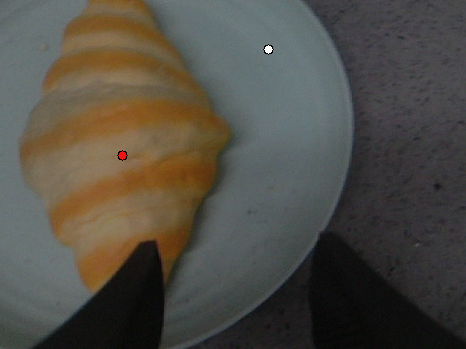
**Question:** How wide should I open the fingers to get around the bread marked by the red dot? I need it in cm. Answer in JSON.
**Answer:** {"estimate_cm": 7.9}

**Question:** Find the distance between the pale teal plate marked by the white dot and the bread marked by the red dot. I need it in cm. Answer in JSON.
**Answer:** {"estimate_cm": 10.5}

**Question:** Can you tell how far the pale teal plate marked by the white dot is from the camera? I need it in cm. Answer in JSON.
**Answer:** {"estimate_cm": 26.5}

